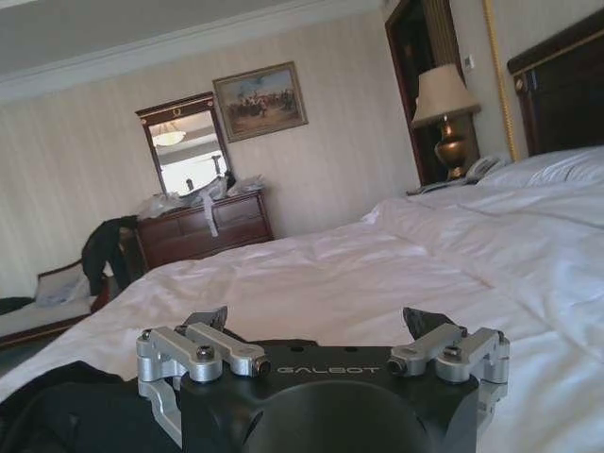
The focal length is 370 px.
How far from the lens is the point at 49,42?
302.0 centimetres

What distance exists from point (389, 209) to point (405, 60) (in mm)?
2581

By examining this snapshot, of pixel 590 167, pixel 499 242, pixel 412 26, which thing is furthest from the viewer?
pixel 412 26

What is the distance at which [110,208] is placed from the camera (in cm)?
361.3

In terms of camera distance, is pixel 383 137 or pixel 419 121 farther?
pixel 383 137

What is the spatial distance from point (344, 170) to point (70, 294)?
8.813 ft

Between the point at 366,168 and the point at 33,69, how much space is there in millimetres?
3241

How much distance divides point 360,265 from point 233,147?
2932 mm

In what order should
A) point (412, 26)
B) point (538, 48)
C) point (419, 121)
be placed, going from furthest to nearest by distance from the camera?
point (412, 26) > point (419, 121) > point (538, 48)

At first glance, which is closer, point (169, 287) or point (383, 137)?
point (169, 287)

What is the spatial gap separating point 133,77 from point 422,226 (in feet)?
11.229

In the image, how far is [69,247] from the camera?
363.2 cm

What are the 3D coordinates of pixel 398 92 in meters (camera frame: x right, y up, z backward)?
(0.996, 1.344, -3.613)

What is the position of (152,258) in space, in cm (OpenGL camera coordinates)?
(-127.2, -24.8, -325.1)

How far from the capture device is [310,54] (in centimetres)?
354.2

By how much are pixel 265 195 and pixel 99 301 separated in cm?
172.6

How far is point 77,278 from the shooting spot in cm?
321.5

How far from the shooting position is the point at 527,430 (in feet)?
1.043

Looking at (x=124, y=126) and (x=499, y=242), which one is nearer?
(x=499, y=242)

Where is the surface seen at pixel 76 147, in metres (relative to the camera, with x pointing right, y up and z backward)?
(-2.117, 0.792, -3.533)

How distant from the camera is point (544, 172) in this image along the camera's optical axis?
55.51 inches

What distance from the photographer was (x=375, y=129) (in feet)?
11.989

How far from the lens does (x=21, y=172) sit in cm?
353.1
